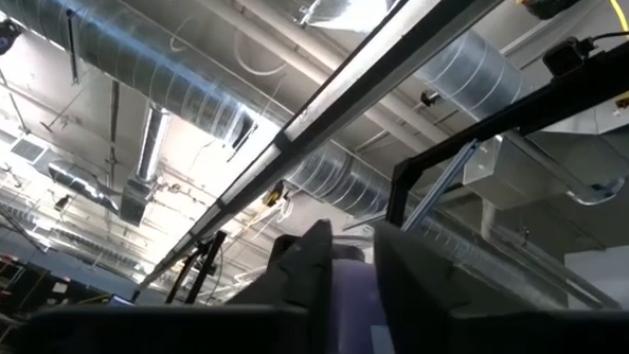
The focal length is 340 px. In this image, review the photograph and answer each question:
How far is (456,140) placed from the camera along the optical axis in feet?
2.623

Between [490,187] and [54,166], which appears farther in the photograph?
[54,166]

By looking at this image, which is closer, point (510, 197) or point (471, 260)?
point (510, 197)

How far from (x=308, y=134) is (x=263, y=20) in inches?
41.87

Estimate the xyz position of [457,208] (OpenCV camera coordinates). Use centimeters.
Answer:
(146.8, 32.0, 348.1)

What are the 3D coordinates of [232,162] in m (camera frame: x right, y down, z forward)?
(-0.816, -0.141, 3.436)

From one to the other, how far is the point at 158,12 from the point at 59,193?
3.586 meters

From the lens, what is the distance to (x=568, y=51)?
550 millimetres

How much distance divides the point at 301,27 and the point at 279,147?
2.758 ft

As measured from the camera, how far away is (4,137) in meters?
4.257

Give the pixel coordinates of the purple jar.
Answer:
(348, 298)

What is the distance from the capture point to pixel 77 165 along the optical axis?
460.3cm

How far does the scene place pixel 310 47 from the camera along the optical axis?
2387 mm

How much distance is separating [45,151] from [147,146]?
5.862 ft

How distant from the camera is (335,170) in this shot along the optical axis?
3.171 m

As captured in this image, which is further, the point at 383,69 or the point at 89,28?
the point at 89,28

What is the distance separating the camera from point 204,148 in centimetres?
372.0

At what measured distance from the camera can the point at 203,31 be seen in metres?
2.670
